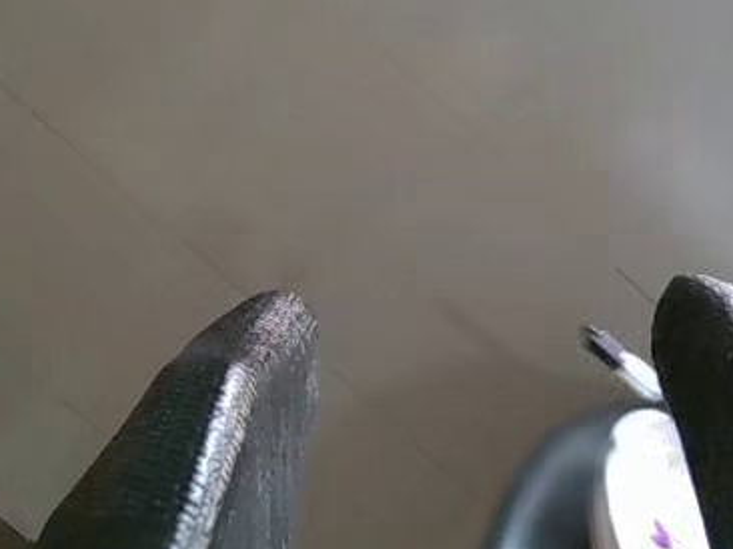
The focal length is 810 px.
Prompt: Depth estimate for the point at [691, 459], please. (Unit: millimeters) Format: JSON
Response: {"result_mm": 92}

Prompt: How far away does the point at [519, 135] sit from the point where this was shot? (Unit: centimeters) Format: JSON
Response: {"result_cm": 56.0}

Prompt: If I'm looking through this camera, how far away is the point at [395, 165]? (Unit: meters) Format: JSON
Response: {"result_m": 0.600}

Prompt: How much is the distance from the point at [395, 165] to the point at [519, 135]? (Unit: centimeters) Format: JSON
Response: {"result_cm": 9.5}

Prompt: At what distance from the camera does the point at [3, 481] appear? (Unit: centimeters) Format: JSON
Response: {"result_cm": 91.0}

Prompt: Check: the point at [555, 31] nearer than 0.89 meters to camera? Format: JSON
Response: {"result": true}

